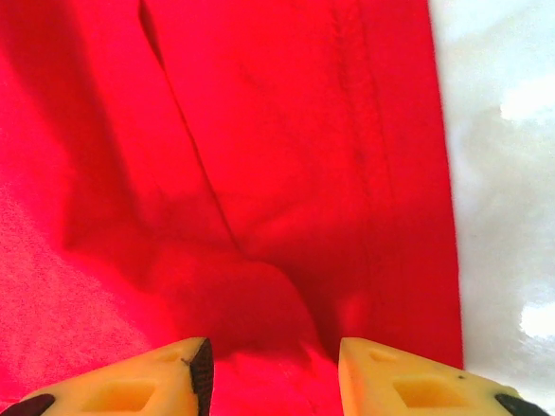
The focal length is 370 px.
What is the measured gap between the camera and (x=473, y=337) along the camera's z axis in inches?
3.53

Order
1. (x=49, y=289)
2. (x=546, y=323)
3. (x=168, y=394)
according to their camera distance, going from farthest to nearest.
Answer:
(x=49, y=289) → (x=546, y=323) → (x=168, y=394)

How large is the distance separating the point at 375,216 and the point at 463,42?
0.04 metres

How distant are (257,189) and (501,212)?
0.189 feet

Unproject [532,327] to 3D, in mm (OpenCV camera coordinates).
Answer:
(59, 27, 85)

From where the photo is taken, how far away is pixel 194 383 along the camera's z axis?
0.08m

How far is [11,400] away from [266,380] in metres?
0.13

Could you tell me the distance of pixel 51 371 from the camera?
14.3 cm

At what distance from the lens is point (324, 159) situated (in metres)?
0.09

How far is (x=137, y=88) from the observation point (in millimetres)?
102

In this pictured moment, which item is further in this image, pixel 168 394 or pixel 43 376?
pixel 43 376

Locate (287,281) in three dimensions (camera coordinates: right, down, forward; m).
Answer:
(0.003, 0.019, 0.098)

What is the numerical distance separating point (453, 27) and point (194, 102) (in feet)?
0.21

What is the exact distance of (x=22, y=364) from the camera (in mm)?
146

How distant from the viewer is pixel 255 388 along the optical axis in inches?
4.20

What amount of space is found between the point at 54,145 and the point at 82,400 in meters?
0.06

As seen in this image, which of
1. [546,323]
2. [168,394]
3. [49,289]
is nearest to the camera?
[168,394]

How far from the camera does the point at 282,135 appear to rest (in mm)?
93

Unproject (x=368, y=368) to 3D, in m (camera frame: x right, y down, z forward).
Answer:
(0.018, 0.032, 0.073)

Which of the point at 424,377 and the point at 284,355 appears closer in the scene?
the point at 424,377

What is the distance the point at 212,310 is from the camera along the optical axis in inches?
3.87

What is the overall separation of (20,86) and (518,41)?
110mm
